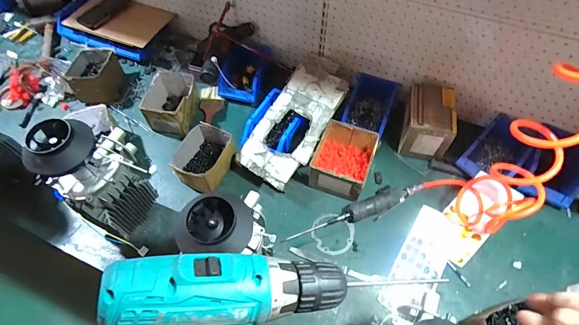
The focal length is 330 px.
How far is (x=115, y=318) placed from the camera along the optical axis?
8.46 inches

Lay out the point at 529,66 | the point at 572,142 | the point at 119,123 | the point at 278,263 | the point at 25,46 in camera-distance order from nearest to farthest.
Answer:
the point at 278,263 → the point at 572,142 → the point at 529,66 → the point at 119,123 → the point at 25,46

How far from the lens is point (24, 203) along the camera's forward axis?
2.832 feet

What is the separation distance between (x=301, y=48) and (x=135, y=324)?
90.0 centimetres

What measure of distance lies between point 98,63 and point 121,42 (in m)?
0.107

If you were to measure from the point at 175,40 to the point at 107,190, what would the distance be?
0.653 metres

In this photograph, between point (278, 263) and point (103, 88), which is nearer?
point (278, 263)

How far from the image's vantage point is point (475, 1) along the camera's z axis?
686mm

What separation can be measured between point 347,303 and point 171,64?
87.8cm

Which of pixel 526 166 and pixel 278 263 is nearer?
pixel 278 263

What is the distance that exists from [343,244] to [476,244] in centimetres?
30.9

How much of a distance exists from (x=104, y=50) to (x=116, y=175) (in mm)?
583

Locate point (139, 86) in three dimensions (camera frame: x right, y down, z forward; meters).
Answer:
(-0.472, -0.240, 1.046)

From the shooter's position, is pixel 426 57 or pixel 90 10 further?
pixel 90 10

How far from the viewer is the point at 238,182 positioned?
0.859 m

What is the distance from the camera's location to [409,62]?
0.871 metres

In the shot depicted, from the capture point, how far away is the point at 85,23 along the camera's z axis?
3.457 feet

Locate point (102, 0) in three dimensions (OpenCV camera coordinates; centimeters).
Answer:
(-59.9, -52.0, 106.9)

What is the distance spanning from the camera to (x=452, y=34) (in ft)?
2.511

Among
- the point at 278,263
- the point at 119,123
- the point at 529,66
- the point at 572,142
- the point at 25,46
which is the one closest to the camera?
the point at 278,263

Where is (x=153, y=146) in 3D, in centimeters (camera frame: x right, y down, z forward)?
(-38.8, -4.6, 95.0)

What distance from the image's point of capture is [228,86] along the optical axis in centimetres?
99.5

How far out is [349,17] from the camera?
2.743ft
